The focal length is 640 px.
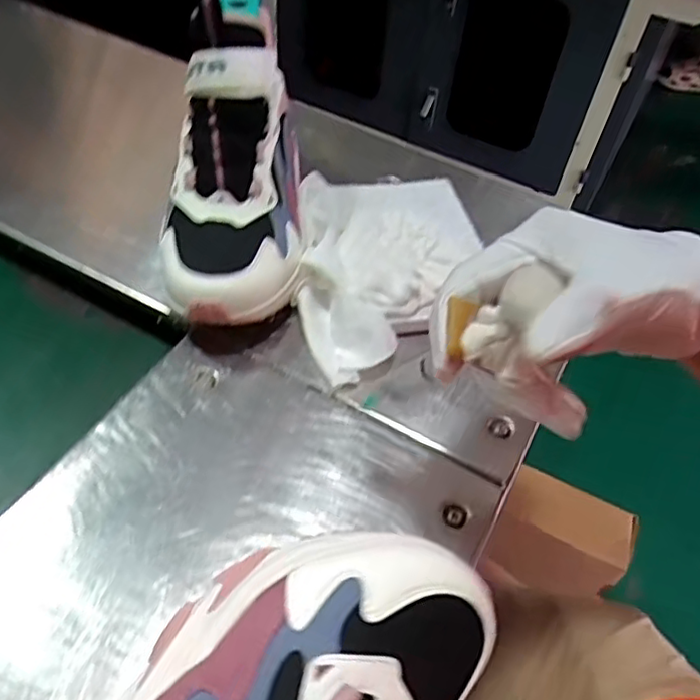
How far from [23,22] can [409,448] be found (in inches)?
40.23

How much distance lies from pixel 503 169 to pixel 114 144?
101.2 centimetres

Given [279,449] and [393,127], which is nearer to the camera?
[279,449]

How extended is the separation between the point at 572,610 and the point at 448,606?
1.096ft

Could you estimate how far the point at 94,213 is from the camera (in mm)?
1311

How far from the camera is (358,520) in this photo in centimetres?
36.9

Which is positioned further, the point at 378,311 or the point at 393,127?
the point at 393,127

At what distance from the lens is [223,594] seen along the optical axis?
26.2 centimetres

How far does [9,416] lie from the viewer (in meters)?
0.439

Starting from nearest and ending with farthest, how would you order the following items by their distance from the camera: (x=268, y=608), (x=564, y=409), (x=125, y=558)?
(x=268, y=608) → (x=564, y=409) → (x=125, y=558)

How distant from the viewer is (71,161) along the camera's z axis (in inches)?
48.33

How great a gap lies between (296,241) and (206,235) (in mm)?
65

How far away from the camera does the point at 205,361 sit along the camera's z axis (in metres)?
0.431

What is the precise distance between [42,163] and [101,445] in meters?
1.046

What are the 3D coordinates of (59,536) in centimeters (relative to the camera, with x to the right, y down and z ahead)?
(-15.5, 9.9, 34.4)

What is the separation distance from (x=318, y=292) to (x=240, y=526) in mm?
172

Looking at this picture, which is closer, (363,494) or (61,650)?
(61,650)

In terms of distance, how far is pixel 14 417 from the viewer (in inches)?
17.27

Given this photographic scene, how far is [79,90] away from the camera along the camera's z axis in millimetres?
1103

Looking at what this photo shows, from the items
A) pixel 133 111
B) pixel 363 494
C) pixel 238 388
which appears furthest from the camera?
pixel 133 111

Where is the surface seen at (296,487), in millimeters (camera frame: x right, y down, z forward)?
(-32, 81, 379)

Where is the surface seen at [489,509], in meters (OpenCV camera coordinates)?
(0.083, 0.094, 0.380)

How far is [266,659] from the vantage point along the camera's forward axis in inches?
9.16
